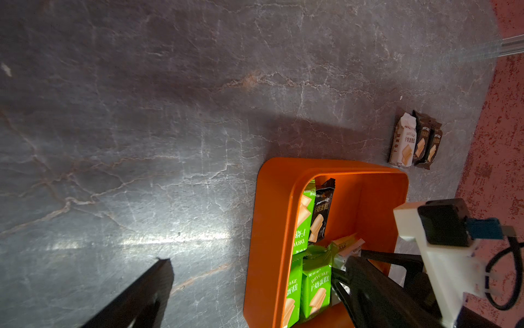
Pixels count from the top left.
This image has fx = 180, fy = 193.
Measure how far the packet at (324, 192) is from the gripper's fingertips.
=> approx 13.6 cm
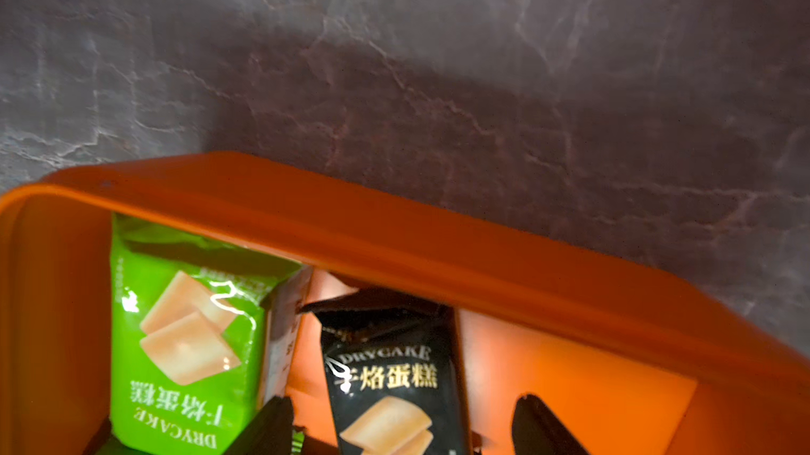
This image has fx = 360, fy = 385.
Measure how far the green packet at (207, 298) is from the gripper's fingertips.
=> approx 6.1 cm
